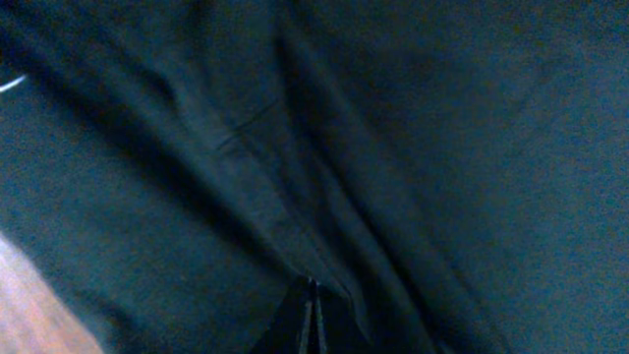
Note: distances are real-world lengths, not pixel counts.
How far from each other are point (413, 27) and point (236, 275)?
112mm

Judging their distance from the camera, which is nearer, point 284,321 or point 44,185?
point 284,321

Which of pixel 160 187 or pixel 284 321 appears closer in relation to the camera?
pixel 284 321

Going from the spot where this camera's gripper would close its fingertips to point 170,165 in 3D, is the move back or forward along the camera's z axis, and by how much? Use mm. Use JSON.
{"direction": "forward", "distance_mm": 18}

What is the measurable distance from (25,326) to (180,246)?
0.053 meters

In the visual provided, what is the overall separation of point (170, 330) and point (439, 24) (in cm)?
14.5

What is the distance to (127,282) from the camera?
0.105m

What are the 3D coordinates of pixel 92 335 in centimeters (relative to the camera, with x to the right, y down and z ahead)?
(-7.1, 5.2, 10.3)

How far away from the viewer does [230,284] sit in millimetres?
108

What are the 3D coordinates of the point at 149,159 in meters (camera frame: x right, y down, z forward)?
(-0.057, -0.006, 0.112)

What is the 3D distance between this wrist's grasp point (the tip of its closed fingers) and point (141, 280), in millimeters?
58

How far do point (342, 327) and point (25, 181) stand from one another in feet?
0.379

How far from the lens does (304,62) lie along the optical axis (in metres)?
0.118

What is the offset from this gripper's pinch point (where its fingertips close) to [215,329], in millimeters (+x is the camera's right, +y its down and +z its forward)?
(-32, 16, 11)

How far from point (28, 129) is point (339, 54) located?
11.2 centimetres

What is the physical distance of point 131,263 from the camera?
107mm

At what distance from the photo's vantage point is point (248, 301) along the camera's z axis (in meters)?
0.108

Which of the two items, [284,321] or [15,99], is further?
[15,99]

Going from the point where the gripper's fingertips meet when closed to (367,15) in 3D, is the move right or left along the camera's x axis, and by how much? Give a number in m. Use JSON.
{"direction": "right", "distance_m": 0.021}

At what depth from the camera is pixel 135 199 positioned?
0.110 metres

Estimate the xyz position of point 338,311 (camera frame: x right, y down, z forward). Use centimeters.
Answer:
(0.6, 3.0, 7.0)

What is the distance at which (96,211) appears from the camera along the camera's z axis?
0.109 meters

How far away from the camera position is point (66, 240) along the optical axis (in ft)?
0.350

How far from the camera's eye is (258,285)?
10.8 cm
